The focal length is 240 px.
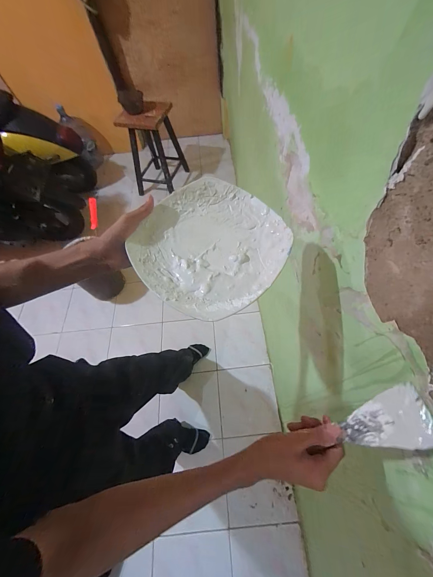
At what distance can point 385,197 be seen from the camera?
0.933 ft

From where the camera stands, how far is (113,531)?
0.298m

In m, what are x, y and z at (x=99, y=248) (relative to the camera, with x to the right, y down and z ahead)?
(-0.183, -0.064, 0.378)

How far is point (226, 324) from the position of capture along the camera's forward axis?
4.518 ft

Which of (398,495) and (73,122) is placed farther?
(73,122)

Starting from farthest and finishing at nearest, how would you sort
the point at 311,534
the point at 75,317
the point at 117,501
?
the point at 75,317, the point at 311,534, the point at 117,501

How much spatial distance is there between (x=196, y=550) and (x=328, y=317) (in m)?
1.108

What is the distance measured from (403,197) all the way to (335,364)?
326mm

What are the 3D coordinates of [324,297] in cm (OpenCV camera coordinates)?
(21.7, 1.8, 47.9)

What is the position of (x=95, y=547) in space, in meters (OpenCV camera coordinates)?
(-0.137, 0.295, 0.288)

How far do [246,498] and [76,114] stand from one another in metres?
2.890

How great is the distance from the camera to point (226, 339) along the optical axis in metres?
1.349

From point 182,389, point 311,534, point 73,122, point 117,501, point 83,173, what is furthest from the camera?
point 73,122

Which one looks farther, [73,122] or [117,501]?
[73,122]

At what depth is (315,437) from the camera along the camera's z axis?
12.54 inches

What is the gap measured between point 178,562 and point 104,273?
4.519ft

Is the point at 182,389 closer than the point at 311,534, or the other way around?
the point at 311,534

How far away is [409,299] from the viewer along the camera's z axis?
0.266 meters

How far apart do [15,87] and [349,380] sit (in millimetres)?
2898

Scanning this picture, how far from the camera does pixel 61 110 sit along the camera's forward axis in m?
1.966

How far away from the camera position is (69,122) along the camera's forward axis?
2049mm

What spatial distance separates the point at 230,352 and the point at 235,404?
0.831 feet

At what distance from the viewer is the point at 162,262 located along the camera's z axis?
38.6cm
